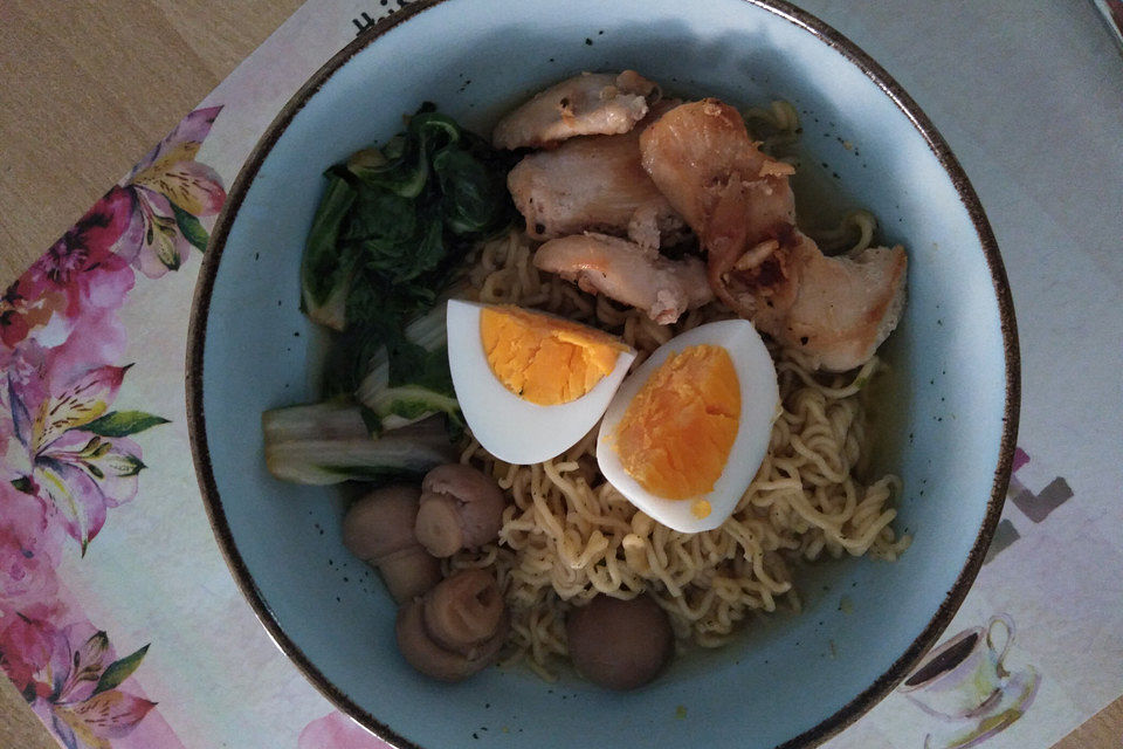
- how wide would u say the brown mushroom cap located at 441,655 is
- 28 millimetres.
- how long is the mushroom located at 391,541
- 30 millimetres.
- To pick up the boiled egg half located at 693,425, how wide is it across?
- 39 millimetres.
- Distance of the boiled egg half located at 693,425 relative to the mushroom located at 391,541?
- 85 millimetres.
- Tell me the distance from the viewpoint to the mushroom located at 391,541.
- 267 millimetres.
